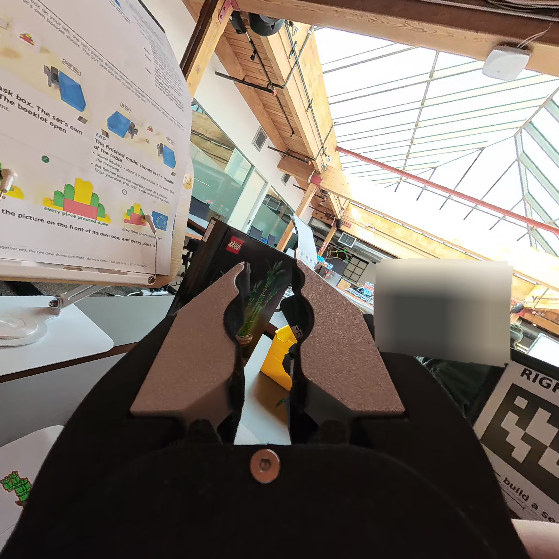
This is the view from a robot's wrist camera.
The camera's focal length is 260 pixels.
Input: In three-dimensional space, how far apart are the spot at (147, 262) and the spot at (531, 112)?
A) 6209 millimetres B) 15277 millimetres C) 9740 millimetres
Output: A
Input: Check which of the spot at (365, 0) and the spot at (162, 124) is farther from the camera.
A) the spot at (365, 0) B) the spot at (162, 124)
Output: A
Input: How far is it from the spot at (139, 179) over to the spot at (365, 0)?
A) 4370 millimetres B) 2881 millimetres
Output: B
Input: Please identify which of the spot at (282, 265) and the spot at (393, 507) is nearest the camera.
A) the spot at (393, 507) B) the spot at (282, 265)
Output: A
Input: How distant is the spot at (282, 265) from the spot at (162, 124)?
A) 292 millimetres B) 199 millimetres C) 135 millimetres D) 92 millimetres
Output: A
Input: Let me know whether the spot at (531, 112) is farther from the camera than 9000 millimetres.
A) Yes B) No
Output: B
